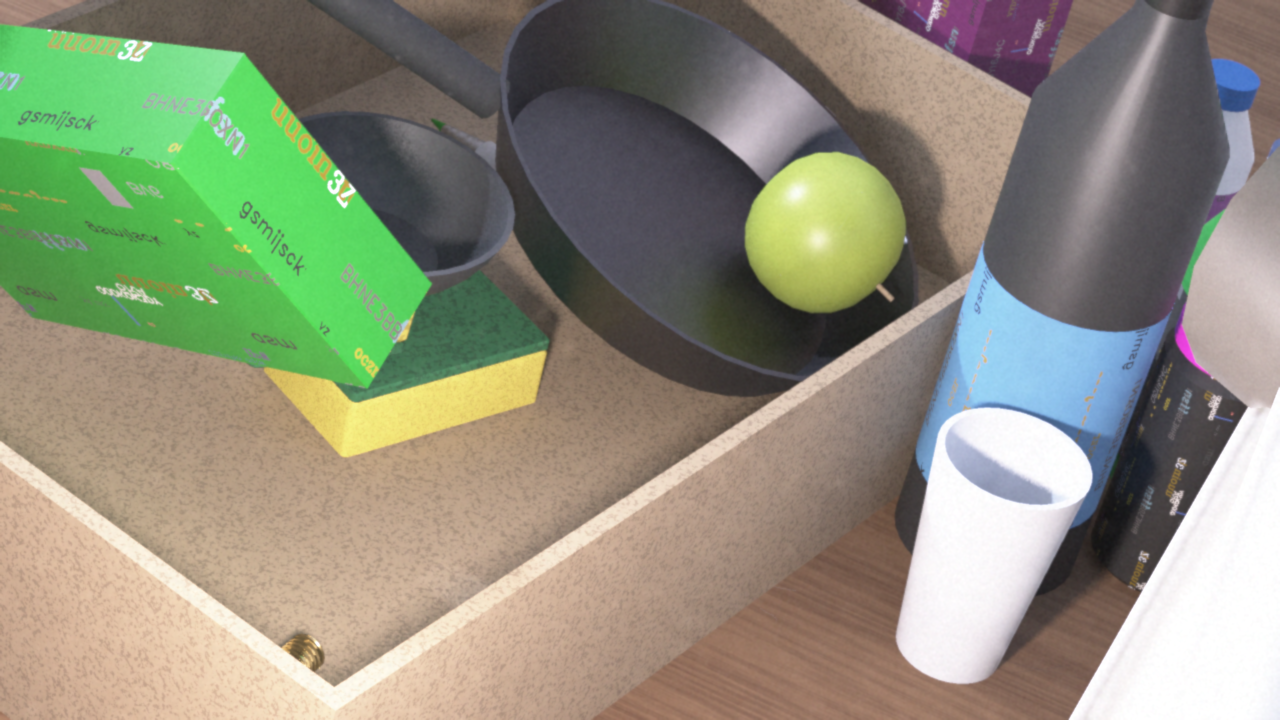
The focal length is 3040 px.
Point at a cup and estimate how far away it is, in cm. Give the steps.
Position in the image: (986, 538)
Endpoints: (912, 664), (1035, 418)
Size in the image = √((1035 - 912)² + (664 - 418)²) = 275 px
Real size ≈ 12.3 cm
Depth = focal length × real size / size in the image = 3040 × 12.3 / 275 = 136.0 cm
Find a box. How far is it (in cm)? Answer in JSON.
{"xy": [188, 210], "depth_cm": 115.5}
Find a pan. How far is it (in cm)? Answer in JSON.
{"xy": [649, 179], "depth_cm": 149.7}
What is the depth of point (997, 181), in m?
1.56
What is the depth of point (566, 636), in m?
1.21
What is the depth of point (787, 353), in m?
1.47
